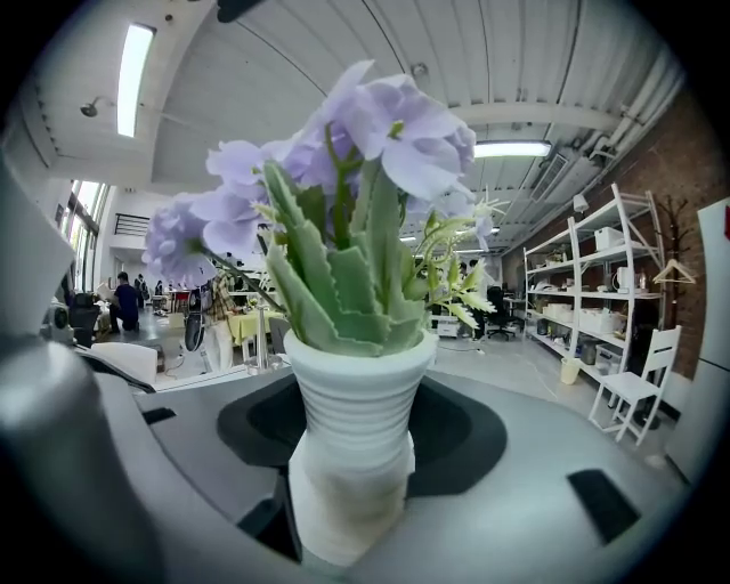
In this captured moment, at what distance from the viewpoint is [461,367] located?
2014 millimetres

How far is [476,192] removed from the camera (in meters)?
2.607

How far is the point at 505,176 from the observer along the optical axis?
1991 millimetres

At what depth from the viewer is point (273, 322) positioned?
5.176ft

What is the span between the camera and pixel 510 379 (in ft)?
5.082

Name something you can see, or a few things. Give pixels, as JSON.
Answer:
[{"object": "potted flower", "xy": [357, 399]}]

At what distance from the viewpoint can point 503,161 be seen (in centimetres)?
170.2

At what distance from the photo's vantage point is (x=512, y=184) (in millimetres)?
2130
